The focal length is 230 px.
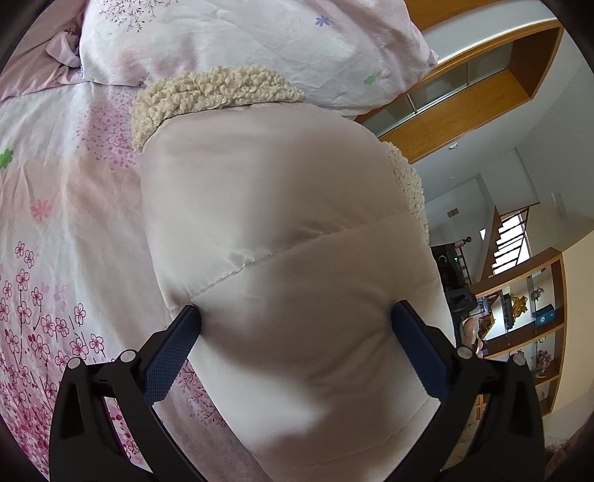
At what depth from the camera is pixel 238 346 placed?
95 millimetres

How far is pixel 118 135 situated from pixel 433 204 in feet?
15.970

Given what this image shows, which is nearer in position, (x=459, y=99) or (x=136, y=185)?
(x=136, y=185)

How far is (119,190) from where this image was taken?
0.479 ft

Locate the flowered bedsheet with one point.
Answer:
[74,208]

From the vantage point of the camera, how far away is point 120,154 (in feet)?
0.505

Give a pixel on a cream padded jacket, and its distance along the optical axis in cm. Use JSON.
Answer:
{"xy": [282, 230], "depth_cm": 10.2}

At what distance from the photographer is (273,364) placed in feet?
0.298

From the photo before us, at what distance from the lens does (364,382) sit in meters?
0.091

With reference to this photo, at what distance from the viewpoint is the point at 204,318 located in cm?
10.2

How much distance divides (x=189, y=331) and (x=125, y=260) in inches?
3.62

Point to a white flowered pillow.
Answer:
[238,41]

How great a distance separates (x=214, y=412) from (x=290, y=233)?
0.150 metres

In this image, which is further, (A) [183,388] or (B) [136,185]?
(B) [136,185]

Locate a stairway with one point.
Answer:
(512, 237)

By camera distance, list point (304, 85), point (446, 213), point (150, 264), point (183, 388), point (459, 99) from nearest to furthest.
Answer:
point (183, 388)
point (150, 264)
point (304, 85)
point (459, 99)
point (446, 213)

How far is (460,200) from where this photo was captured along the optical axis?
362.8cm

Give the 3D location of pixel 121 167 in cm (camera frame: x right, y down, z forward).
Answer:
(-15.4, -6.5, 15.3)

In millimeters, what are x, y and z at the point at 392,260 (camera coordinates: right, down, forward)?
(52, 10, 118)

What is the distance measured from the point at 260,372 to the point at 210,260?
0.056m

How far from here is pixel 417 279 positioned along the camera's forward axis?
120mm
